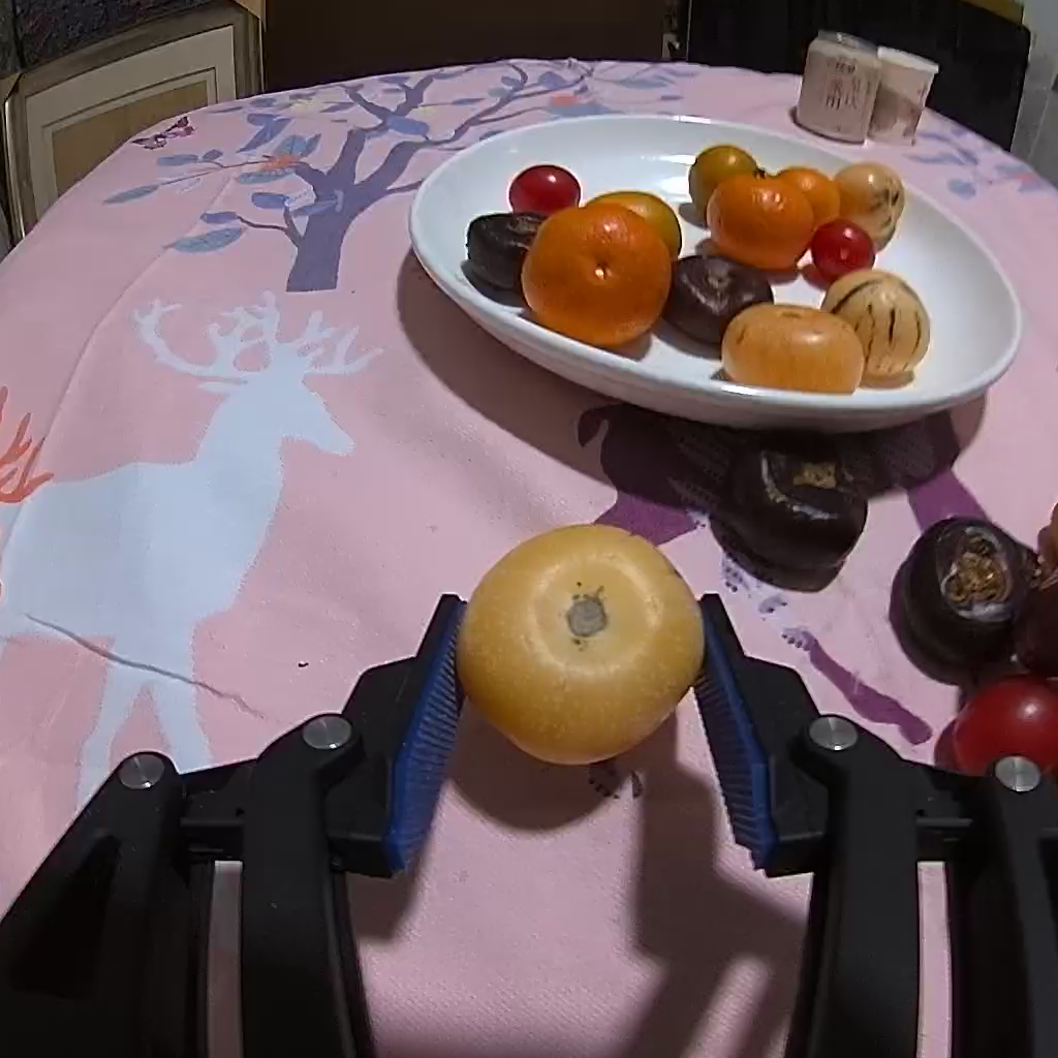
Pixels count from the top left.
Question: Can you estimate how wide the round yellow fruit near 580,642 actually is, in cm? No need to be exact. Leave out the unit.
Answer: 4

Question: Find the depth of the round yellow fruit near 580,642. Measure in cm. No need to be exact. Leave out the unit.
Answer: 10

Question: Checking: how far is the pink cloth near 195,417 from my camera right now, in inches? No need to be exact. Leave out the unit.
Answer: 7

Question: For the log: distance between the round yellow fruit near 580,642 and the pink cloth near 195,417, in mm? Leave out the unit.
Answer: 155

